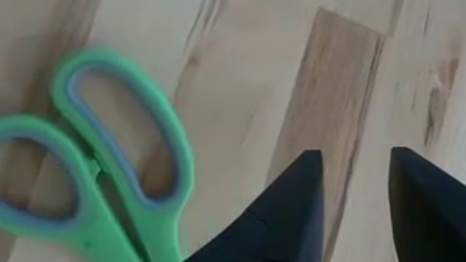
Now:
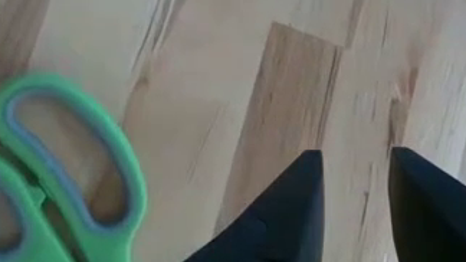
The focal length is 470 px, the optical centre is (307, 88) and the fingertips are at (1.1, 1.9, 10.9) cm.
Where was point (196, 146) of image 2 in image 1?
[242, 127]
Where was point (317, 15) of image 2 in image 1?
[361, 2]
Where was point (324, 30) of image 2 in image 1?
[368, 18]
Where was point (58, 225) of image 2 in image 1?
[111, 197]
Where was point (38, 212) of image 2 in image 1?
[93, 183]
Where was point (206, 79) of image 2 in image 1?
[253, 62]
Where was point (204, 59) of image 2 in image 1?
[252, 42]
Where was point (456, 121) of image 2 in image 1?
out of view
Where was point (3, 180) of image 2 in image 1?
[62, 151]
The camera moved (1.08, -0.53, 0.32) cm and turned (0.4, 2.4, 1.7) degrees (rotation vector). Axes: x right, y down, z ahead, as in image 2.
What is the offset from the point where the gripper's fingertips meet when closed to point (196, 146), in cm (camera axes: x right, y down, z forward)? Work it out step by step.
Same point in image 1: (242, 127)
Lens distortion: small
Corrected for the turn = (242, 127) rotated by (-0.4, -2.4, -1.7) degrees = (223, 133)
Shift in x = 223 - 196 = 27 px
Pixels from centre = 223 - 307 = -84 px
Depth = (focal length × move right - pixels from centre × move ahead) / shift = (470 × 1.08 - (-84) × 0.32) / 27 = (507.6 - (-26.88)) / 27 = 534.48 / 27 = 19.8 cm
Right of the camera = (x - centre x) × depth / focal length = (196 - 307) × 19.8 / 470 = -4.7 cm
Down from the camera = (y - centre y) × depth / focal length = (146 - 88) × 19.8 / 470 = 2.4 cm
From the fingertips = (right, down, depth) - fingertips = (-4.7, 2.4, 19.8) - (1.1, 1.9, 10.9) = (-5.8, 0.5, 8.9) cm
If I closed now, would that point be between the fingertips? no
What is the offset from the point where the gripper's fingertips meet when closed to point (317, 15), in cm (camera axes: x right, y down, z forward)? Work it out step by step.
Same point in image 1: (361, 2)
Lens distortion: small
Corrected for the turn = (361, 2) rotated by (-0.4, -2.4, -1.7) degrees = (339, 4)
Shift in x = 339 - 317 = 22 px
Pixels from centre = 339 - 307 = 32 px
Depth = (focal length × move right - pixels from centre × move ahead) / shift = (470 × 1.08 - 32 × 0.32) / 22 = (507.6 - 10.24) / 22 = 497.36 / 22 = 22.6 cm
Right of the camera = (x - centre x) × depth / focal length = (317 - 307) × 22.6 / 470 = 0.5 cm
Down from the camera = (y - centre y) × depth / focal length = (15 - 88) × 22.6 / 470 = -3.5 cm
From the fingertips = (right, down, depth) - fingertips = (0.5, -3.5, 22.6) - (1.1, 1.9, 10.9) = (-0.6, -5.4, 11.7) cm
If I closed now, would that point be between the fingertips? no
